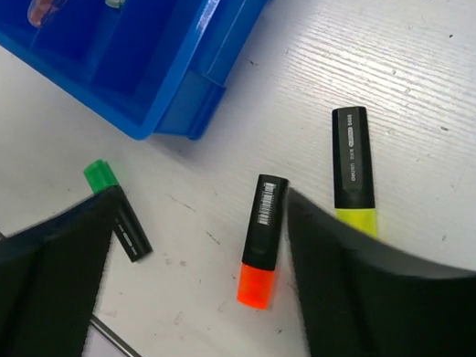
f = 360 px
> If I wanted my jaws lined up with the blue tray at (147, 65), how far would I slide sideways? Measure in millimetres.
Left 60 millimetres
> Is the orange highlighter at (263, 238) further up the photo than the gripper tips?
No
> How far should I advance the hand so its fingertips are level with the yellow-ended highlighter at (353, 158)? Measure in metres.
About 0.078 metres
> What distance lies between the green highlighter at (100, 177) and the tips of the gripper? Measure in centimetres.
About 22.8 centimetres
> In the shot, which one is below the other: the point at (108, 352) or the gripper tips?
The point at (108, 352)
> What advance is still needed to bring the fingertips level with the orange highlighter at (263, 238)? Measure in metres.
About 0.044 metres
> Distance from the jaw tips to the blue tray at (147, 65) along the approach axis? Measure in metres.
About 0.201 metres
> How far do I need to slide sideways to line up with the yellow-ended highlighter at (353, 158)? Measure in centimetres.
Right 10.3 centimetres
